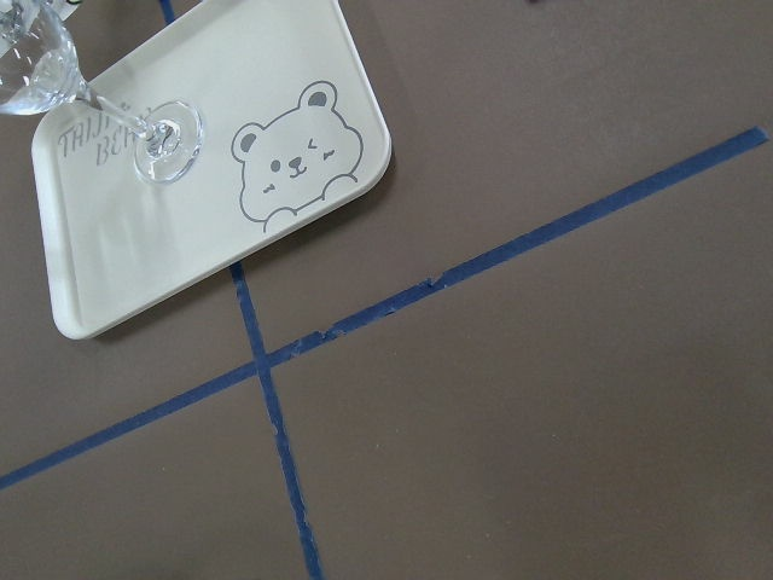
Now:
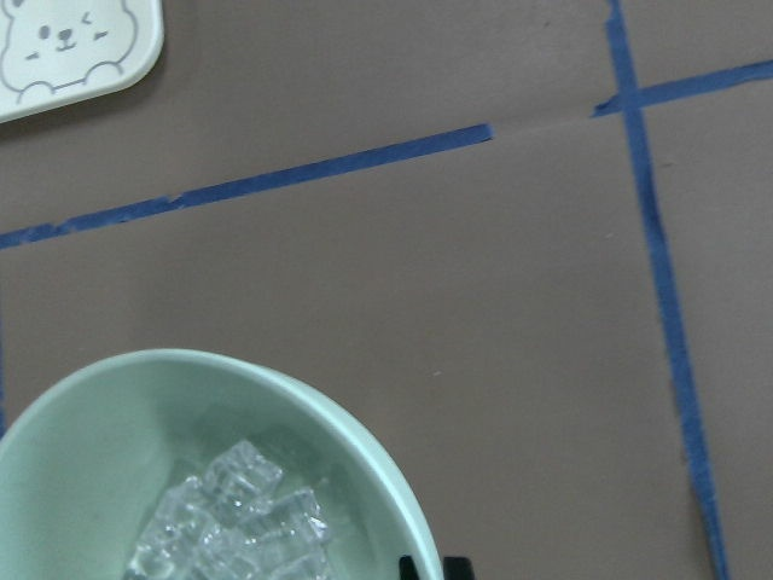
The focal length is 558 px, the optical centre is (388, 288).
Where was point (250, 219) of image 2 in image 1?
[519, 281]
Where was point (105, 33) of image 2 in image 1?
[332, 151]
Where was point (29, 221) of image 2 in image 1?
[296, 335]
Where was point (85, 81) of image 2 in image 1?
[323, 197]
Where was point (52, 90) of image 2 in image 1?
[294, 212]
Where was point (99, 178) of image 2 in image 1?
[355, 279]
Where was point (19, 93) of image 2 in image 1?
[264, 222]
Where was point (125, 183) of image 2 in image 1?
[381, 277]
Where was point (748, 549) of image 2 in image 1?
out of view
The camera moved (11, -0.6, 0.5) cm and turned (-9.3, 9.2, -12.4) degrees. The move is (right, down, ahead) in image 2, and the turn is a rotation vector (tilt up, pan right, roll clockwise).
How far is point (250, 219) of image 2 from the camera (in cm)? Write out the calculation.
Same point in image 1: (519, 281)
Lens distortion: small
Corrected for the turn = (519, 281) rotated by (9.3, -9.2, 12.4) degrees = (437, 210)
Disparity in x = 437 − 250 = 187 px
Pixels from centre = 437 − 388 = 49 px
Depth = (focal length × move right − pixels from centre × move ahead) ÷ disparity = (558 × 11 − 49 × 0.5) ÷ 187 = (6138 − 24.5) ÷ 187 = 6113.5 ÷ 187 = 32.7 cm
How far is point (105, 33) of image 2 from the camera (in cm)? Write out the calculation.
Same point in image 1: (332, 151)
Lens distortion: small
Corrected for the turn = (332, 151) rotated by (9.3, -9.2, 12.4) degrees = (278, 25)
Disparity in x = 278 − 105 = 173 px
Pixels from centre = 278 − 388 = -110 px
Depth = (focal length × move right − pixels from centre × move ahead) ÷ disparity = (558 × 11 − (-110) × 0.5) ÷ 173 = (6138 − (-55)) ÷ 173 = 6193 ÷ 173 = 35.8 cm
